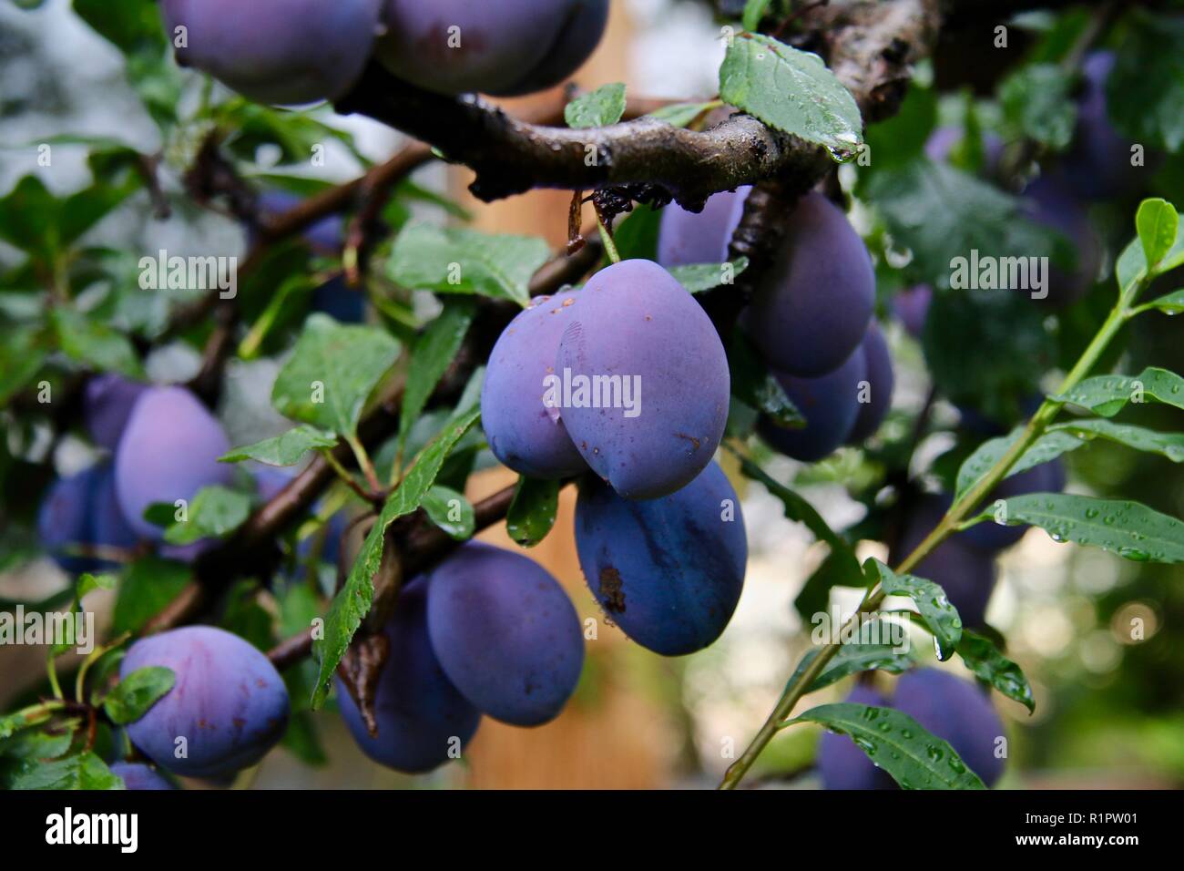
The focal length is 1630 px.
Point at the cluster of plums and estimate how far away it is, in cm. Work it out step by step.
Pixel: (803, 318)
Opposite edges: (732, 192), (869, 434)
Size in the image = √((869 - 732)² + (434 - 192)²) = 278 px
True size ≈ 6.1 cm
Distance = focal length · true size / size in the image = 1630 · 6.1 / 278 = 35.8 cm
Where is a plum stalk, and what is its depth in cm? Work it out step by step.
Pixel: (946, 523)
Opposite edges: (719, 786), (1152, 271)
Size in the image = √((1152 - 719)² + (786 - 271)²) = 673 px
True size ≈ 14.5 cm
Distance = focal length · true size / size in the image = 1630 · 14.5 / 673 = 35.1 cm
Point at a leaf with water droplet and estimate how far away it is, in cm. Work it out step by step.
Pixel: (896, 744)
Opposite edges: (811, 709), (984, 787)
Size in the image = √((984 - 811)² + (787 - 709)²) = 190 px
True size ≈ 3.8 cm
Distance = focal length · true size / size in the image = 1630 · 3.8 / 190 = 32.6 cm
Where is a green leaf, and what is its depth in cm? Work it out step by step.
Pixel: (373, 554)
Opposite edges: (311, 702), (470, 409)
Size in the image = √((470 - 311)² + (702 - 409)²) = 333 px
True size ≈ 6.5 cm
Distance = focal length · true size / size in the image = 1630 · 6.5 / 333 = 31.8 cm
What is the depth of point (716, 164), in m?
0.28
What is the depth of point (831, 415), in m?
0.39
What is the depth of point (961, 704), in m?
0.43
